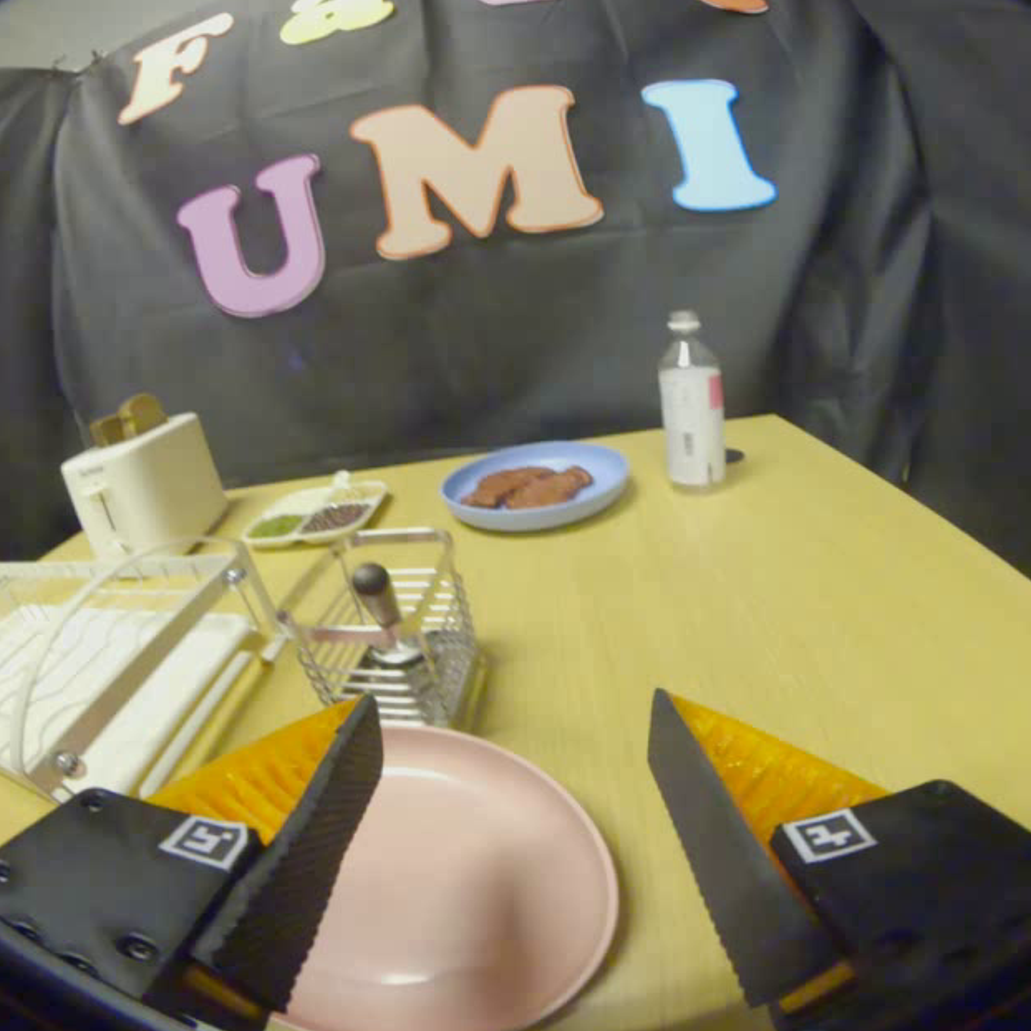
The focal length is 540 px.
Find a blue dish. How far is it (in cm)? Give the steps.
Position in the image: (554, 456)
Edges: (443, 498), (629, 475)
Size in the image = sqrt((629 - 443)^2 + (498 - 475)^2) = 187 px
Actual size: about 20.5 cm
Depth = focal length * actual size / size in the image = 540 * 20.5 / 187 = 59.2 cm
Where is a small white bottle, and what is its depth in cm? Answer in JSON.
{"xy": [693, 406], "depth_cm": 51.2}
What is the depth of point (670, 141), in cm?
64.4
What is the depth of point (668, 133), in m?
0.638
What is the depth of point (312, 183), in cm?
69.2
